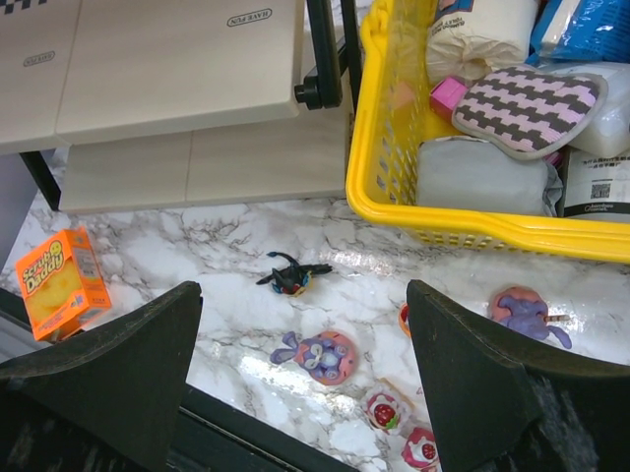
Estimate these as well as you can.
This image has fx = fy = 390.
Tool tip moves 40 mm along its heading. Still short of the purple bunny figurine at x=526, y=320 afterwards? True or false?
true
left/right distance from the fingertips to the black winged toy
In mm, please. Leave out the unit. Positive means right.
-25
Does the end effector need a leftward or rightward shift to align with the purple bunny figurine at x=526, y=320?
right
